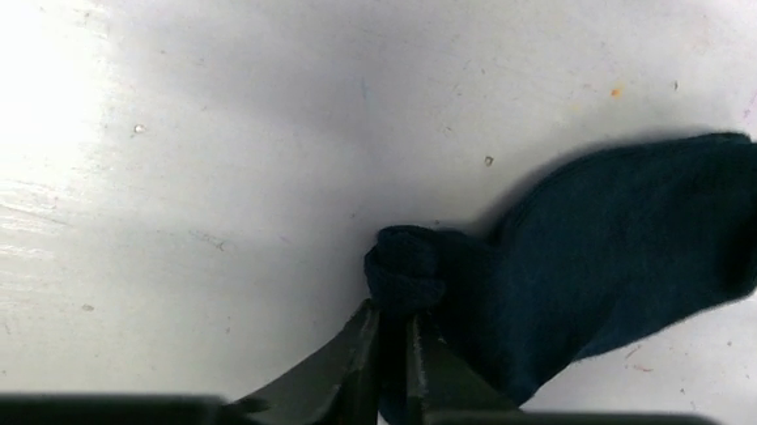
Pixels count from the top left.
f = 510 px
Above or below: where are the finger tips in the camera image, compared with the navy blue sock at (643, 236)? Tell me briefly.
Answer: The finger tips appear below the navy blue sock at (643, 236) in the camera image.
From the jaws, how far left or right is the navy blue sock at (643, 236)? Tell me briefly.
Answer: Estimate: 8.3 centimetres to the right.
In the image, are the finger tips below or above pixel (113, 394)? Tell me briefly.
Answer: The finger tips appear above pixel (113, 394) in the image.
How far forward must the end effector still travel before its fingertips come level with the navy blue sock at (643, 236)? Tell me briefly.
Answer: The navy blue sock at (643, 236): 3.4 centimetres.
